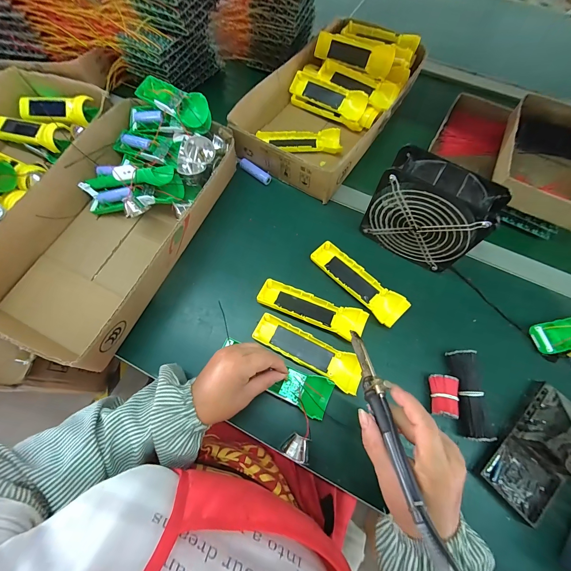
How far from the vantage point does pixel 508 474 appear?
35.8cm

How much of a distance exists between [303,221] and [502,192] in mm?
278

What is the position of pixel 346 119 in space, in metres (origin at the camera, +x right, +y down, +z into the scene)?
(0.119, -0.321, 0.546)

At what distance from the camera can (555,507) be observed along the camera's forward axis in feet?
1.235

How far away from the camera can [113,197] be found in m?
0.470

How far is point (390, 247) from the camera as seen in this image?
1.521 feet

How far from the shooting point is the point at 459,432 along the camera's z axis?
374mm

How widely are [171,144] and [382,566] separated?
59.8 cm

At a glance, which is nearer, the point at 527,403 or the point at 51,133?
the point at 527,403

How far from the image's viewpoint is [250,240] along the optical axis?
475 mm

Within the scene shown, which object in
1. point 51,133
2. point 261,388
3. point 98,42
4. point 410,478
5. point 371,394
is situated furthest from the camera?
point 98,42

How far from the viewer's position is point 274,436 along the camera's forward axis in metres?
0.373

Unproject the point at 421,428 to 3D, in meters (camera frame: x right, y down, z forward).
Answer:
(0.114, 0.120, 0.236)

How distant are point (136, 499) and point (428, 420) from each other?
9.90 inches

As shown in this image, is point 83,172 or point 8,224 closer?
point 8,224

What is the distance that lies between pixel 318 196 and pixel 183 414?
385 millimetres

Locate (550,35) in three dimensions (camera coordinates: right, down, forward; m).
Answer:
(0.771, -0.728, 0.819)

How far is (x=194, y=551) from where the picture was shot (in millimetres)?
220

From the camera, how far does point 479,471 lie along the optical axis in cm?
35.8

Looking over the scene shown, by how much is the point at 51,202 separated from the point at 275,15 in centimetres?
54.4

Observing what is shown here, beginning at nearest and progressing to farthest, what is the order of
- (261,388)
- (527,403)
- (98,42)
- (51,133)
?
(261,388) → (527,403) → (51,133) → (98,42)

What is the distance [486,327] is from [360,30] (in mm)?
652

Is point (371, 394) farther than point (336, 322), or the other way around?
point (336, 322)
